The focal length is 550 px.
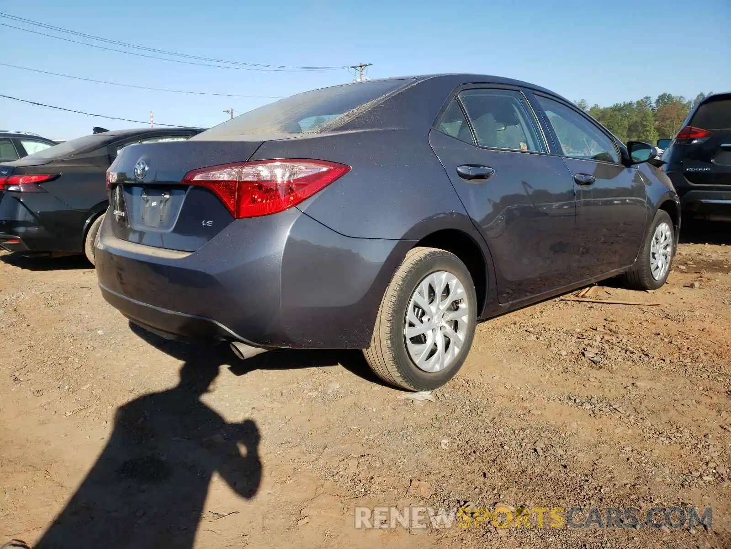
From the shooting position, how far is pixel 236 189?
2.23 m

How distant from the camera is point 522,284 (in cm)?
325

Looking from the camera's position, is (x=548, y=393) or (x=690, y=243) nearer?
(x=548, y=393)

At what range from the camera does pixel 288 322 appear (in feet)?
7.45

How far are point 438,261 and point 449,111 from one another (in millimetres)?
845

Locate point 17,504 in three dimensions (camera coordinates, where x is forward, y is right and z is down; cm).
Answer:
(200, -126, 83)

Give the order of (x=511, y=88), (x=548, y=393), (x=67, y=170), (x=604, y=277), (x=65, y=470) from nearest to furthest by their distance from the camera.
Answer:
1. (x=65, y=470)
2. (x=548, y=393)
3. (x=511, y=88)
4. (x=604, y=277)
5. (x=67, y=170)

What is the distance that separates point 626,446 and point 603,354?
1.08m

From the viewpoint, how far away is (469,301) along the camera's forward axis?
296 cm

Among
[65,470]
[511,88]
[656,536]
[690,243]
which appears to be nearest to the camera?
[656,536]

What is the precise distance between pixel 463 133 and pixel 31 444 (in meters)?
2.55

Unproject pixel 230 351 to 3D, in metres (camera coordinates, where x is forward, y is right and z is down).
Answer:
(3.42, -0.84, 0.48)

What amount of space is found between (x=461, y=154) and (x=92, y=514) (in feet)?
7.40

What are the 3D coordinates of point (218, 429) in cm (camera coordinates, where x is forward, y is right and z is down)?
(253, -67, 71)

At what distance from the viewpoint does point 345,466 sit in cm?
224

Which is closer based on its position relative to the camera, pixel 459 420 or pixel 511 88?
pixel 459 420

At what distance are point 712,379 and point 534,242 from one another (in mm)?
1182

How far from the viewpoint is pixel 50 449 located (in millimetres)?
2383

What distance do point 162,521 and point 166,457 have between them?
0.43 meters

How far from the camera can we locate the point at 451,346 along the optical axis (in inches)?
114

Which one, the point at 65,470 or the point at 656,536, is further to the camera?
the point at 65,470

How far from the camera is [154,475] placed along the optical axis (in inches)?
85.7

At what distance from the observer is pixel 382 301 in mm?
2549
